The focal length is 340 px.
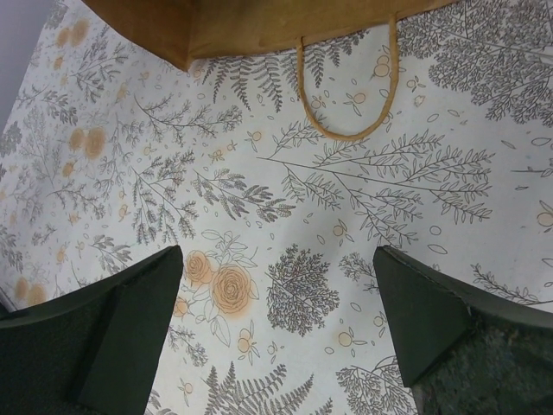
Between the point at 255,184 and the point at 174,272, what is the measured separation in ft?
0.481

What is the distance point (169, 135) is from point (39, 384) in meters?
0.300

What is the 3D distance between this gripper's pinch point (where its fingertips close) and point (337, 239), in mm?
96

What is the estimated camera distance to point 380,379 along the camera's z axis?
20.9cm

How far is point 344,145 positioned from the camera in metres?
0.244

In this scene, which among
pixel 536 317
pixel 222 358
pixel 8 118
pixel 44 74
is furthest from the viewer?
pixel 8 118

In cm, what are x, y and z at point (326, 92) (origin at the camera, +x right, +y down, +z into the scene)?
(3.6, -9.1, 25.8)

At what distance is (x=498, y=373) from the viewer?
0.213 ft

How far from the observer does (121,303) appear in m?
0.093

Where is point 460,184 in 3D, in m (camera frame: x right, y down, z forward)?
(0.110, -0.016, 0.204)

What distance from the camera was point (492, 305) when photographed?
0.079 m

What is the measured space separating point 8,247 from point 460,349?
1.849 feet

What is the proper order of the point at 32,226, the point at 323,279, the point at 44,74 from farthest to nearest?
the point at 44,74 → the point at 32,226 → the point at 323,279

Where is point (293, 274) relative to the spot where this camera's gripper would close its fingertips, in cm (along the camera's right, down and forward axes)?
(1.1, 2.8, 9.9)

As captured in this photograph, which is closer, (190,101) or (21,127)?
(190,101)

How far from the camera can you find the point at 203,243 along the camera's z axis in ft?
0.963

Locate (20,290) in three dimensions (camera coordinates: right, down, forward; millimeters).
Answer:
(-331, 102, 427)

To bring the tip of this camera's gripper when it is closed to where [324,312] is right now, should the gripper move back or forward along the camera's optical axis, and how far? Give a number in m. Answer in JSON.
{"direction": "forward", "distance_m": 0.083}

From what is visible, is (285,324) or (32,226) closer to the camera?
(285,324)

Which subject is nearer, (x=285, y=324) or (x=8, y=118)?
(x=285, y=324)

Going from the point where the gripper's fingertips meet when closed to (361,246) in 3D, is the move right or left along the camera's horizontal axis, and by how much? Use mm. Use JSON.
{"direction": "right", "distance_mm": 56}

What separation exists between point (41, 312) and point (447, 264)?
0.198 meters

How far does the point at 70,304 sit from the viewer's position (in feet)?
0.270

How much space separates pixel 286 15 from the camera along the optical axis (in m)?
0.284

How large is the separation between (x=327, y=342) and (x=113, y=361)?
166mm

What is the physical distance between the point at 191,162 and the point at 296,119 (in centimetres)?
11.1

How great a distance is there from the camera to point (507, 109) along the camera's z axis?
0.198 m
